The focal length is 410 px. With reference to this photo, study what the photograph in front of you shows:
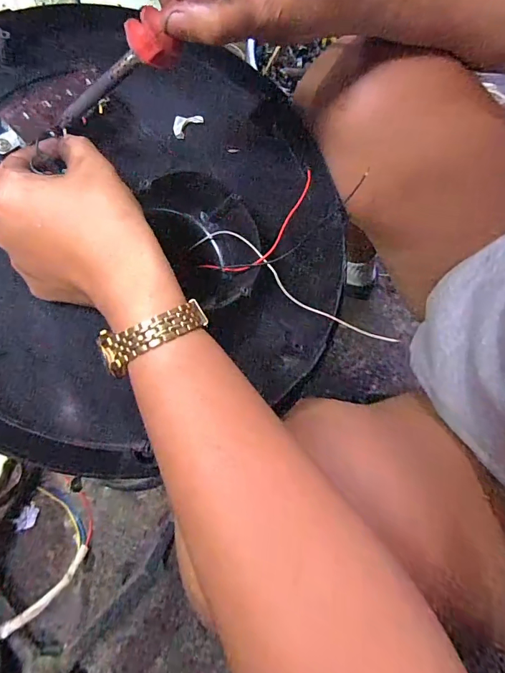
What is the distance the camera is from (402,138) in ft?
0.979

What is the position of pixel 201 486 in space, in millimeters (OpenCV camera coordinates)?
(-23, 53, 179)

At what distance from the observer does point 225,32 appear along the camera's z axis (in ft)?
0.524

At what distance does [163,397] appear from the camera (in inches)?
7.09

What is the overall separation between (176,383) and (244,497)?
48 millimetres

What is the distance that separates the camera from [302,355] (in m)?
0.309

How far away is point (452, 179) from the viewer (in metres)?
0.327

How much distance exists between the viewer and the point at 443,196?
336 millimetres

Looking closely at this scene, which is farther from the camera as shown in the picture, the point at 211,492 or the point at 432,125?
the point at 432,125

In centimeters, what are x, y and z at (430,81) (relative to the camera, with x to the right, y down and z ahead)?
(12.6, -18.6, 28.0)

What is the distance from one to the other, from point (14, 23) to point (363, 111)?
261mm

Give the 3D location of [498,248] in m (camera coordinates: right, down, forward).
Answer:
(0.186, -0.080, 0.351)

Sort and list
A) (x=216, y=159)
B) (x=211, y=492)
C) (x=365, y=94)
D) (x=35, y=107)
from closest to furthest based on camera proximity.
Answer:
(x=211, y=492) → (x=35, y=107) → (x=365, y=94) → (x=216, y=159)

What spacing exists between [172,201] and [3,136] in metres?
0.134

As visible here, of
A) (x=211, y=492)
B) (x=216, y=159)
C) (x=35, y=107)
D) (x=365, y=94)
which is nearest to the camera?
(x=211, y=492)

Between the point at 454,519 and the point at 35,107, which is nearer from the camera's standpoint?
the point at 35,107

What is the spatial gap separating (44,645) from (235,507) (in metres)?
0.579

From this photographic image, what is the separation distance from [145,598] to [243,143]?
608 mm

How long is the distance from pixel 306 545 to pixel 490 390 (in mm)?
179

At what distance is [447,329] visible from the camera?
361 millimetres

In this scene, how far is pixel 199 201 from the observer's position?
0.315 meters

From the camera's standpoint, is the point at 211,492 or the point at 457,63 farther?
the point at 457,63

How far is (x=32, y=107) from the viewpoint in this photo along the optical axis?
0.214 meters
